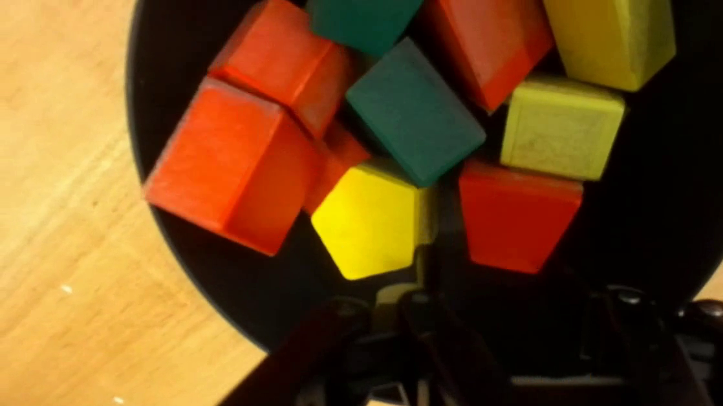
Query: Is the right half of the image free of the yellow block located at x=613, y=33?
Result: no
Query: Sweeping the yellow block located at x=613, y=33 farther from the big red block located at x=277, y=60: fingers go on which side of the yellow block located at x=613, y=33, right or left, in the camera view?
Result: left
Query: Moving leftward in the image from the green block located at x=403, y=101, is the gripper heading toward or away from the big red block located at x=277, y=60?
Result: toward
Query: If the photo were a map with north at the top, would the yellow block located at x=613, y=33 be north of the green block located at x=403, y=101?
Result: yes
